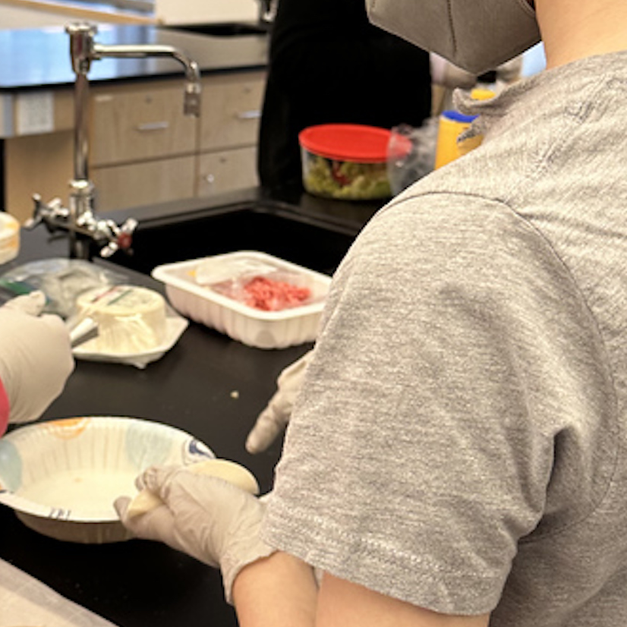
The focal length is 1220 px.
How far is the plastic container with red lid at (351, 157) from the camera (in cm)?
226.0
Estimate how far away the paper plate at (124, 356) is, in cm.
158.7
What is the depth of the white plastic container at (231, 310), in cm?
172.9
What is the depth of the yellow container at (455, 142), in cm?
197.1
